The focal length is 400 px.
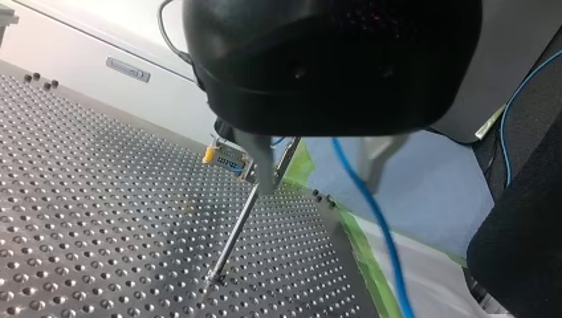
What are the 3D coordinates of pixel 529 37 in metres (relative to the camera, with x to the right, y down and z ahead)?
(0.713, -0.391, 1.179)

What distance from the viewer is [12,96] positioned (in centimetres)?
55.6

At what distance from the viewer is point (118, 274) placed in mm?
334

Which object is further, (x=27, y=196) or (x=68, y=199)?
(x=68, y=199)

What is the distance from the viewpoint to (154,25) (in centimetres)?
128.6

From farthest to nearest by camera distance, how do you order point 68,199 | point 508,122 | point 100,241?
point 508,122
point 68,199
point 100,241

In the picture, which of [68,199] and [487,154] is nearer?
[68,199]

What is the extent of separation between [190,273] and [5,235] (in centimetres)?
15.0

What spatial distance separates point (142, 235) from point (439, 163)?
0.98 meters

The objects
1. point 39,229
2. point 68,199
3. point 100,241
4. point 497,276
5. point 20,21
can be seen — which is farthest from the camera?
point 20,21

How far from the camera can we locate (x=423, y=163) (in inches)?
45.80

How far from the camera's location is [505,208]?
788 mm

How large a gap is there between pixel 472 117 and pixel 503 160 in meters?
0.17

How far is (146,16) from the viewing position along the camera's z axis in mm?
1276

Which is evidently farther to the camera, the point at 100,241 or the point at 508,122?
the point at 508,122

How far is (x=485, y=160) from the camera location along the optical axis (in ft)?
3.97

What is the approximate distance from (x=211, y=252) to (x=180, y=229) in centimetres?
4.5

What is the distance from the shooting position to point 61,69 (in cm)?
108.5

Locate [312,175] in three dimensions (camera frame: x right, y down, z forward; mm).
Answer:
(67, 10, 1023)

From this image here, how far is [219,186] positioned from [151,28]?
0.90 m

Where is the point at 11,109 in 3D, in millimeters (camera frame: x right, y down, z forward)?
(-353, -80, 519)

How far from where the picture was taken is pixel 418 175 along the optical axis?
3.681 feet

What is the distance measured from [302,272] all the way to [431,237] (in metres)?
0.59
